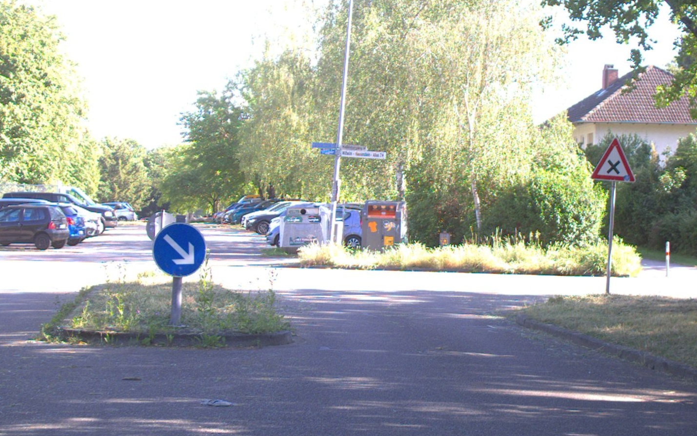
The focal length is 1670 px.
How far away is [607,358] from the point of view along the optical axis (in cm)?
1858

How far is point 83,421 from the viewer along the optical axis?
38.3 ft

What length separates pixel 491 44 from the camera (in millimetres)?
50915

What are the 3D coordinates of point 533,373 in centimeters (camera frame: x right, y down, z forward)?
(180, 150, 1630)

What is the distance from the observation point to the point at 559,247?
2042 inches

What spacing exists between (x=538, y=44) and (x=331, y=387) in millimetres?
37481

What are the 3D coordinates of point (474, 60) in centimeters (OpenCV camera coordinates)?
(379, -471, 5047)

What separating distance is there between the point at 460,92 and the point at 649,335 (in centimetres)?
3142

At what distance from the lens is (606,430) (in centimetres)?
1209

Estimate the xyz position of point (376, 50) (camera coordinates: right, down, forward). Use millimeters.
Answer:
(938, -5511, 55340)

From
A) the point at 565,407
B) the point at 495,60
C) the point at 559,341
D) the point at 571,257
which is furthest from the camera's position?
the point at 495,60

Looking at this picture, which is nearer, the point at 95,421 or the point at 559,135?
the point at 95,421

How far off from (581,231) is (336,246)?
25.2 ft

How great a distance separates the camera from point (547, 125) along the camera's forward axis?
57.7 meters

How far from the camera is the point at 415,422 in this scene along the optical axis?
1205cm

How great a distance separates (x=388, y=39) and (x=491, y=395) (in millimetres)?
41566

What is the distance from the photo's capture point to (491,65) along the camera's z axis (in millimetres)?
50918

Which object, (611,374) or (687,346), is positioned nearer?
(611,374)

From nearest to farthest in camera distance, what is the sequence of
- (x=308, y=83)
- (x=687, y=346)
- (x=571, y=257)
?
1. (x=687, y=346)
2. (x=571, y=257)
3. (x=308, y=83)

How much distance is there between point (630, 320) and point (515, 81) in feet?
98.6

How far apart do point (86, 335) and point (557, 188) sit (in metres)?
33.9

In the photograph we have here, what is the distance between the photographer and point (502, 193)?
53.1 metres

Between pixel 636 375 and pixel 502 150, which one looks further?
pixel 502 150
